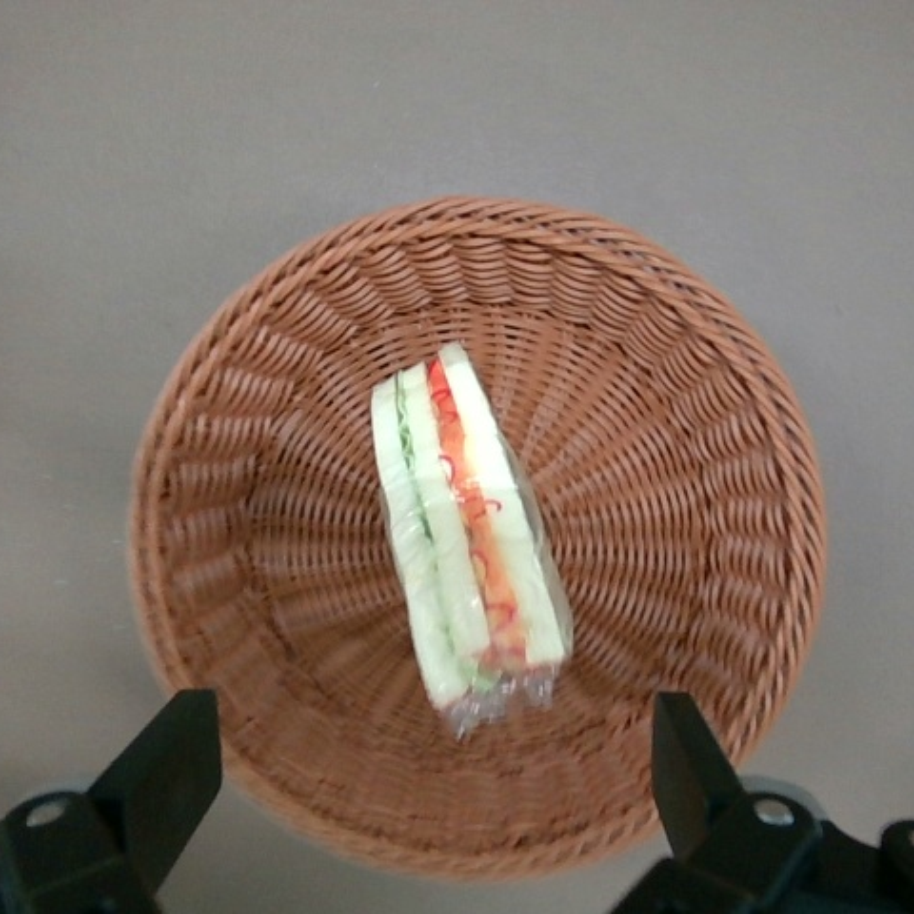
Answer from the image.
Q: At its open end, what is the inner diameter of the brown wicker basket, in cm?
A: 27.3
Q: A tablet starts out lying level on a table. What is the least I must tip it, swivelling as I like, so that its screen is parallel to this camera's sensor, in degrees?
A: 6
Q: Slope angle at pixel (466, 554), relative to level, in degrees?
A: 23
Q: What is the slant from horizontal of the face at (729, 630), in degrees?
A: 64
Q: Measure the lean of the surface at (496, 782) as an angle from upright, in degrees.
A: 43
